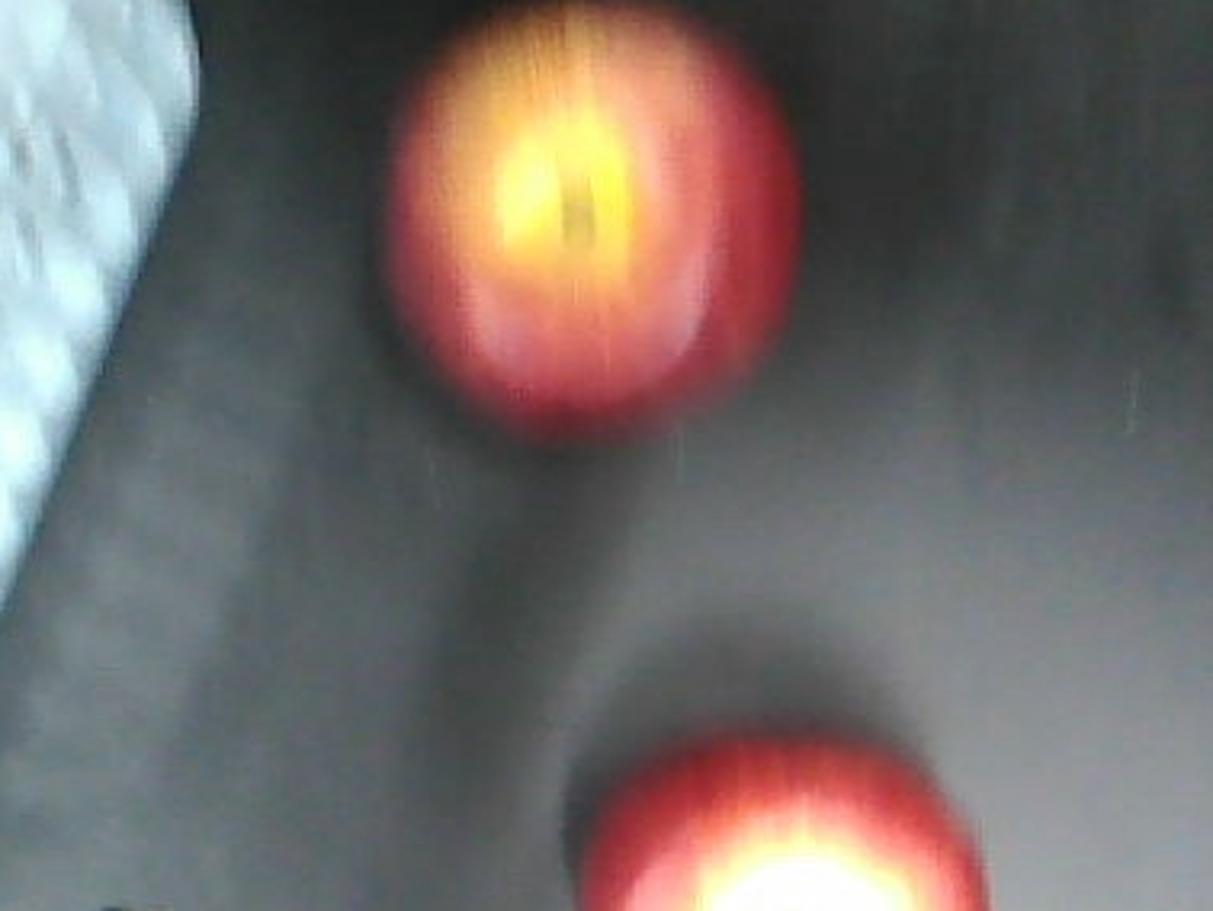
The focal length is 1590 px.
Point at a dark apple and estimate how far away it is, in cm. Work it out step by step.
Location: (592, 161)
Opposite edges: (389, 219), (797, 219)
Size in the image = 797 - 389 = 408 px
True size: about 7.4 cm
Distance from the camera = focal length * true size / size in the image = 1590 * 7.4 / 408 = 28.8 cm
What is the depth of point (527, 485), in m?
0.347
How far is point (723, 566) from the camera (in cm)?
34.8
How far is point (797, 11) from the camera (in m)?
0.348
